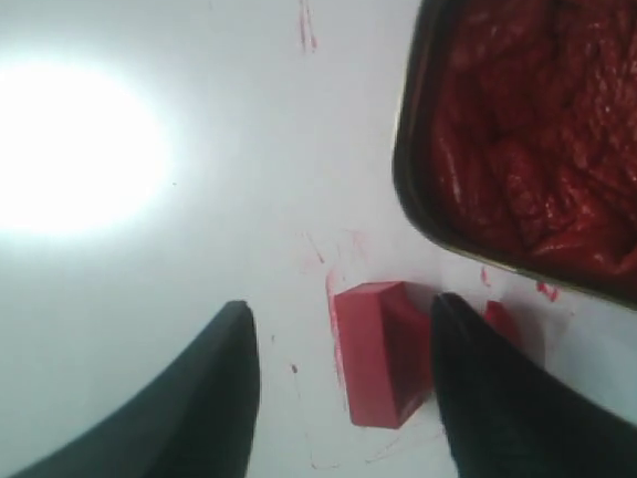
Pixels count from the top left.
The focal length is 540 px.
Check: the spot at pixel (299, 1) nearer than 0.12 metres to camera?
No
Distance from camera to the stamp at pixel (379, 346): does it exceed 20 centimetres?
No
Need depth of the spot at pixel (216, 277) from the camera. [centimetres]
23.6 centimetres
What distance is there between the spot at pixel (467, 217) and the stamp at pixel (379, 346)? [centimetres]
4.4 centimetres
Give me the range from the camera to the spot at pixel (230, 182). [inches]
8.8 inches
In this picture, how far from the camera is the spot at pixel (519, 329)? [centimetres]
15.8 centimetres
